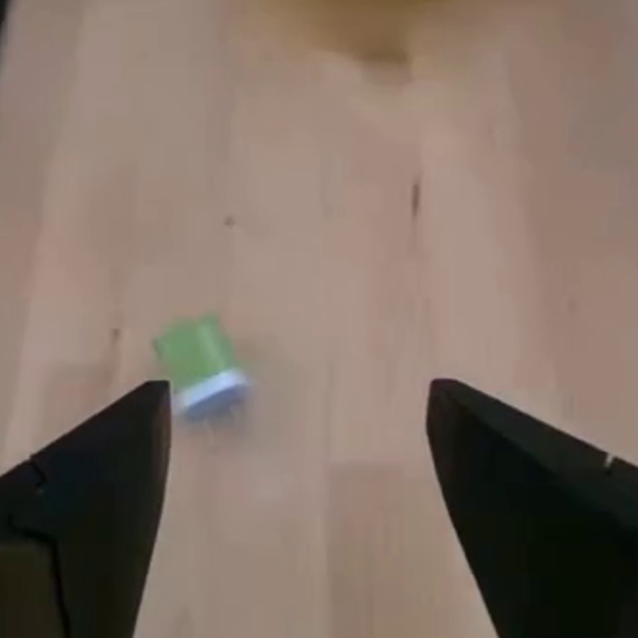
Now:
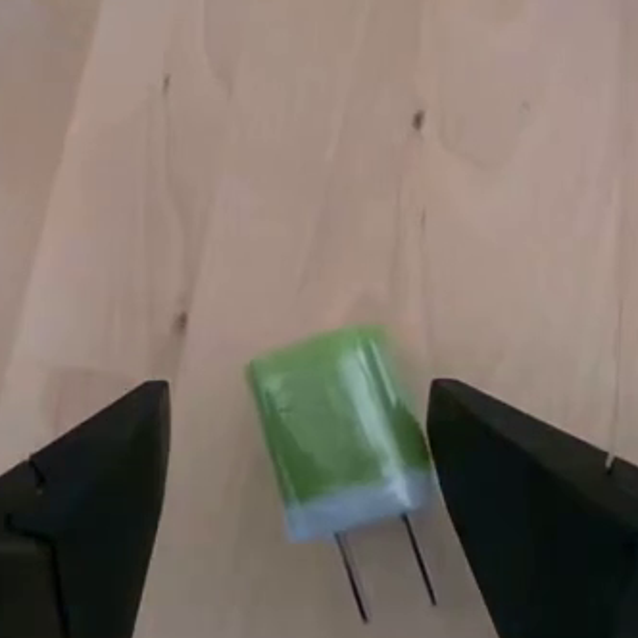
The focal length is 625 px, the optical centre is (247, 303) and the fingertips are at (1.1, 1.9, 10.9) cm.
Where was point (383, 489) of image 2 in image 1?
[217, 378]
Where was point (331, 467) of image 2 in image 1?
[194, 372]
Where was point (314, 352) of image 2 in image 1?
[184, 327]
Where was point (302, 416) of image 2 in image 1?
[181, 354]
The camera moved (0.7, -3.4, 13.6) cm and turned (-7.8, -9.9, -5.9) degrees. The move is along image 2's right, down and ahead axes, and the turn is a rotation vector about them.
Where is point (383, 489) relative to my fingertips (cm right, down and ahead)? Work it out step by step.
Match in image 1: (217, 378)
Lens distortion: small
Corrected for the turn = (217, 378) rotated by (7.8, 9.9, 5.9) degrees = (322, 295)
Parallax in y = 295 - 489 = -194 px
Pixels from centre = 295 - 303 = -8 px
Depth = (focal length * move down - pixels from centre * move ahead) / parallax = (625 * (-3.4) - (-8) * 13.6) / (-194) = (-2125 - (-108.8)) / (-194) = -2016.2 / (-194) = 10.4 cm
Right of the camera = (x - centre x) * depth / focal length = (383 - 247) * 10.4 / 625 = 2.3 cm
Down from the camera = (y - centre y) * depth / focal length = (489 - 303) * 10.4 / 625 = 3.1 cm
Offset = (right, down, depth) - fingertips = (2.3, 3.1, 10.4) - (1.1, 1.9, 10.9) = (1.2, 1.2, -0.5) cm
Between the fingers? yes
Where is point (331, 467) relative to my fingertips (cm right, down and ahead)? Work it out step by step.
Match in image 1: (194, 372)
Lens distortion: small
Corrected for the turn = (194, 372) rotated by (7.8, 9.9, 5.9) degrees = (300, 286)
Parallax in y = 286 - 467 = -181 px
Pixels from centre = 286 - 303 = -17 px
Depth = (focal length * move down - pixels from centre * move ahead) / parallax = (625 * (-3.4) - (-17) * 13.6) / (-181) = (-2125 - (-231.2)) / (-181) = -1893.8 / (-181) = 10.5 cm
Right of the camera = (x - centre x) * depth / focal length = (331 - 247) * 10.5 / 625 = 1.4 cm
Down from the camera = (y - centre y) * depth / focal length = (467 - 303) * 10.5 / 625 = 2.8 cm
Offset = (right, down, depth) - fingertips = (1.4, 2.8, 10.5) - (1.1, 1.9, 10.9) = (0.3, 0.9, -0.4) cm
Between the fingers? yes
